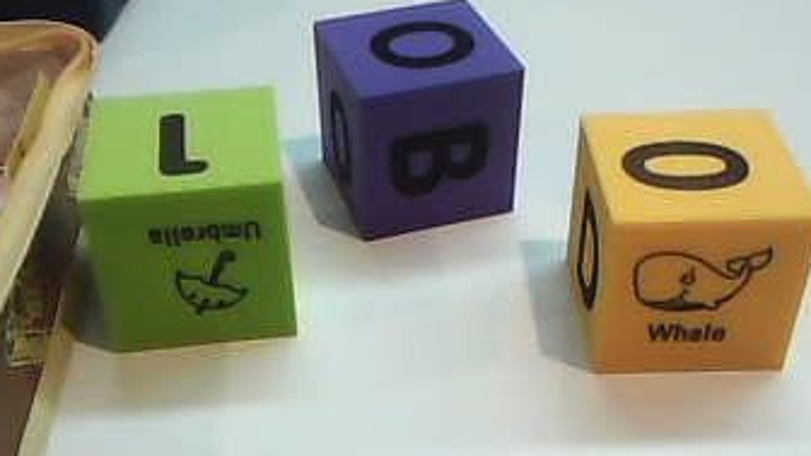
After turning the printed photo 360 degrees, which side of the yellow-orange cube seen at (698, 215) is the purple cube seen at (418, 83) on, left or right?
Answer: left
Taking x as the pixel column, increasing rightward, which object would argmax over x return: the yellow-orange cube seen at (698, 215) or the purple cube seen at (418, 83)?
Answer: the yellow-orange cube
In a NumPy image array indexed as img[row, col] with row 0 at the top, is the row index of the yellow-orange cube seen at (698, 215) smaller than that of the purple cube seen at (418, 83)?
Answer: no
